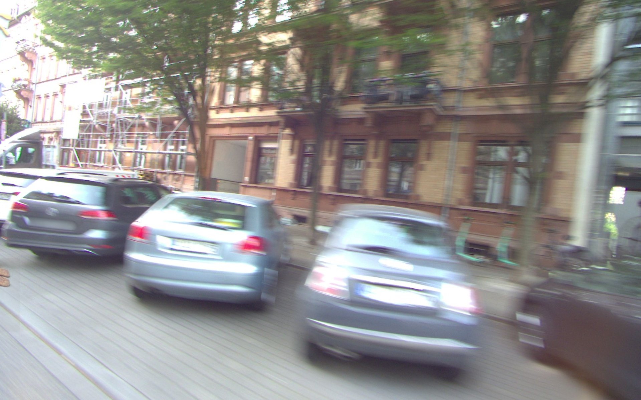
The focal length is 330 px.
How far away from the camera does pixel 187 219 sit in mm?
4127

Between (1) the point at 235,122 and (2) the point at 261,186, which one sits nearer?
(2) the point at 261,186

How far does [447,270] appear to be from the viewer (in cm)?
288

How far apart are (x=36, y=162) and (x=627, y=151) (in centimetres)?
2030

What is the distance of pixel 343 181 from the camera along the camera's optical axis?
14428 millimetres

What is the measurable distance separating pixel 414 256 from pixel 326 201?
34.1 feet

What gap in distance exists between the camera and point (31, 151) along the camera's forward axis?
43.4 ft

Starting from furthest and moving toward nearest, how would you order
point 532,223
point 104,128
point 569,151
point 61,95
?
1. point 61,95
2. point 104,128
3. point 569,151
4. point 532,223

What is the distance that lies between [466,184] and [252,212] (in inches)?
341

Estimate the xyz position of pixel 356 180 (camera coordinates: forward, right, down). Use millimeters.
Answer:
(15577, 1647, -1309)

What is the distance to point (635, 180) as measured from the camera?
29.0 ft

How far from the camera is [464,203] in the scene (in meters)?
10.7

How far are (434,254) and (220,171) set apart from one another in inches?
652

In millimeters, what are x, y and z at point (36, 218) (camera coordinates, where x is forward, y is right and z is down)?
(4844, -4191, 140)

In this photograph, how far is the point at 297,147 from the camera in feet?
46.9

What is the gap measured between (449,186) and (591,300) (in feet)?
27.1

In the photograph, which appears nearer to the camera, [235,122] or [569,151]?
[569,151]

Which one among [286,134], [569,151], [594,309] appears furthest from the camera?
[286,134]

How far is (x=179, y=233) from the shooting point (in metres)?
3.63

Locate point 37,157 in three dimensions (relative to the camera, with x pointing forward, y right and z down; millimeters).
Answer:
(13336, -11513, -2023)

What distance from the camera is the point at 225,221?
13.3 ft

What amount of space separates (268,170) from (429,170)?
8.76m

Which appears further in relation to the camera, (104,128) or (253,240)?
(104,128)
